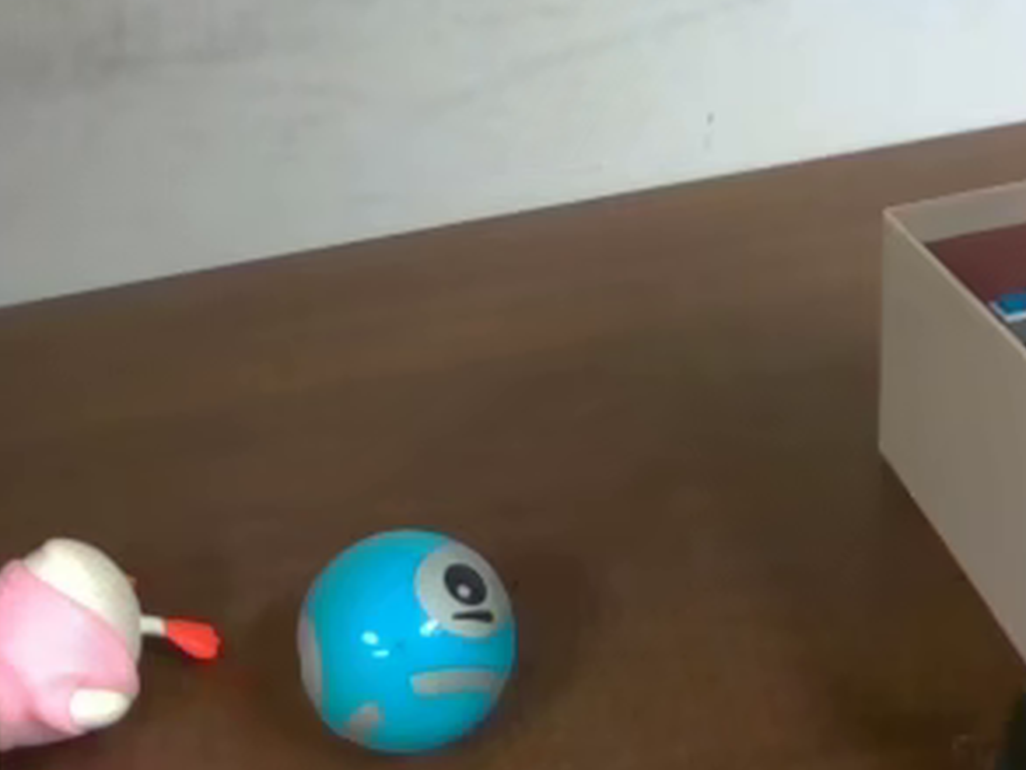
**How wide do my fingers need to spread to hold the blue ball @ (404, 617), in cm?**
5.6 centimeters

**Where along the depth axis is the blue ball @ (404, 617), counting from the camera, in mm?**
289 millimeters

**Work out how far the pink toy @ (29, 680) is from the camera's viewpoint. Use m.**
0.321 meters

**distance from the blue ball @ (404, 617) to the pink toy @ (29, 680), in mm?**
115 millimeters

